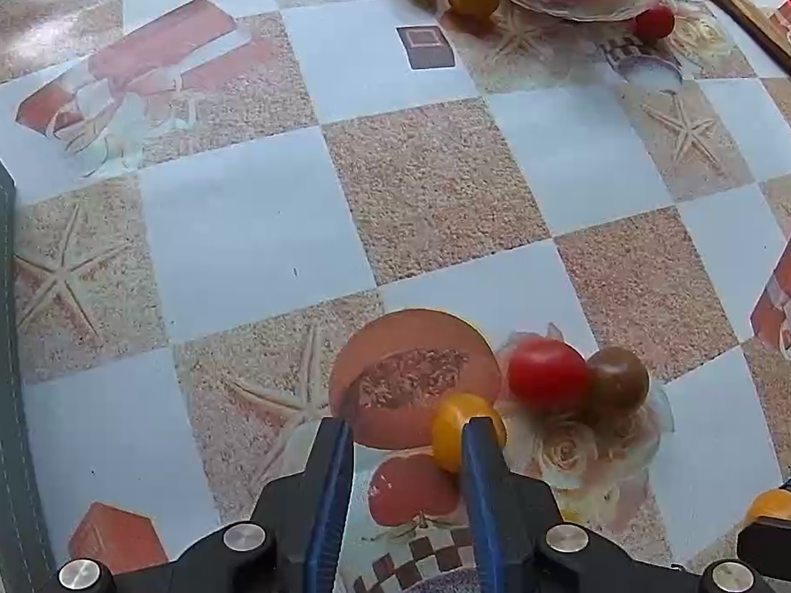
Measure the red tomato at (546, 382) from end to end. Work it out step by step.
Actual size ≈ 2.2 cm
Opposite edges: (539, 410), (557, 340)
Size in the image = sqrt((557 - 539)^2 + (410 - 340)^2) = 72 px
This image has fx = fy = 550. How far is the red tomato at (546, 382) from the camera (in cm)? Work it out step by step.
Distance from the camera = focal length * actual size / size in the image = 550 * 2.2 / 72 = 16.8 cm
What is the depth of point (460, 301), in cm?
17.6
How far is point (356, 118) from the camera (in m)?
0.19
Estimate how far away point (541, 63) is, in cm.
22.2
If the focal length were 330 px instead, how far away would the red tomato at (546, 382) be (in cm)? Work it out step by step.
Distance from the camera = focal length * actual size / size in the image = 330 * 2.2 / 72 = 10.1 cm
